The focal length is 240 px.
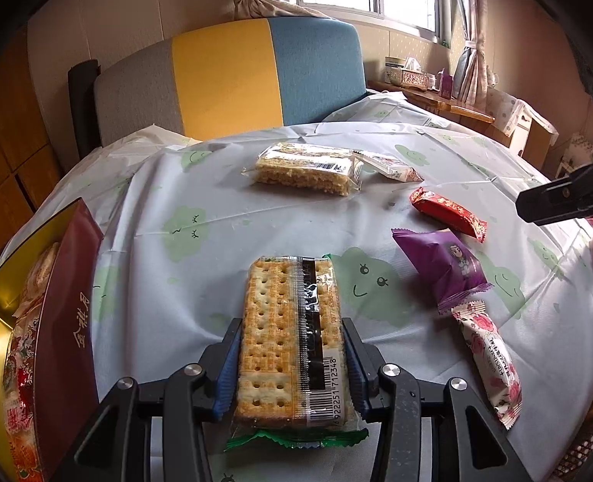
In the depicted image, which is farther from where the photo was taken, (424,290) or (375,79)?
(375,79)

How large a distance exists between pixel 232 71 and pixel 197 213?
79.3cm

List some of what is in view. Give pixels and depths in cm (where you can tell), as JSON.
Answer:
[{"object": "tablecloth", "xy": [215, 194], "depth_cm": 22.3}, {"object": "cracker packet", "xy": [292, 340], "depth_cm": 9.8}, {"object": "gold-lined box", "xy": [69, 302]}]

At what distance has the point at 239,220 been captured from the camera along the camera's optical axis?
191 mm

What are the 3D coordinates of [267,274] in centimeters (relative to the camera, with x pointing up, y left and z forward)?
(-1.8, 1.6, 12.7)

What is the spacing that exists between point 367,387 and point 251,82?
943 mm

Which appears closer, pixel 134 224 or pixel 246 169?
pixel 134 224

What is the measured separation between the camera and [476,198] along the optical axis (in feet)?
0.755

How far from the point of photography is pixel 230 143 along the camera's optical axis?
0.311 meters

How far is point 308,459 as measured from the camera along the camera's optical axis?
0.230ft

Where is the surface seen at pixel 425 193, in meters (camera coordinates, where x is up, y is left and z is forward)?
(0.048, -0.125, 0.202)

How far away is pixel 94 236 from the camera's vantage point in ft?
0.527

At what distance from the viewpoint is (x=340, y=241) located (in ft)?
0.566

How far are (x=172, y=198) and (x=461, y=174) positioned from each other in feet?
1.236

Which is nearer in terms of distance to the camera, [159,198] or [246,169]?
[159,198]

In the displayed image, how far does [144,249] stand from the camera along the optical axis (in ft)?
0.536

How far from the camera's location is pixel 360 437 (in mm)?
69

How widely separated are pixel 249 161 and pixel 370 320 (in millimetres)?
231
